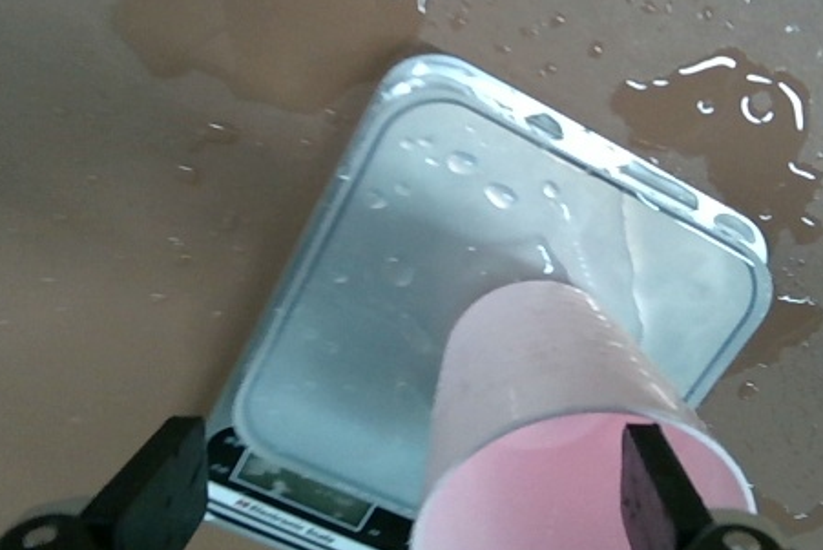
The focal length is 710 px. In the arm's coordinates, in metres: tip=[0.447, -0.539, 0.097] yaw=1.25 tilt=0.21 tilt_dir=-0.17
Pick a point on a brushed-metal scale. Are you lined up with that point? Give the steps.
Brushed-metal scale: pixel (416, 295)
Where the gripper would land: (415, 461)
Gap right in the image: about 0.000 m
Gap up in the image: about 0.010 m
Image right, in the arm's axes = (cos(yaw), sin(yaw)) = (cos(1.25), sin(1.25)) = (0.315, 0.949)
Image up, in the arm's axes = (-sin(yaw), cos(yaw)) = (-0.949, 0.315)
Move = gap right * image right + gap up * image up = 0.000 * (0.315, 0.949) + 0.010 * (-0.949, 0.315) = (-0.009, 0.003) m
Goal = tip + move = (0.447, -0.539) + (-0.009, 0.003) = (0.438, -0.536) m
Distance to move = sqrt((-0.009)^2 + 0.003^2) = 0.009 m
Lined up (within 0.02 m)? 0.009 < 0.02, so yes
